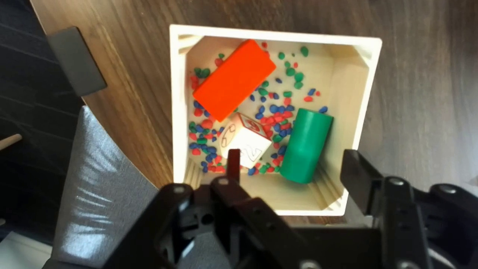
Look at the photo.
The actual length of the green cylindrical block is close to 0.064 meters.
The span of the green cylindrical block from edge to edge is 0.029 meters.
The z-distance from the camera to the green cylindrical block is 0.231 meters.
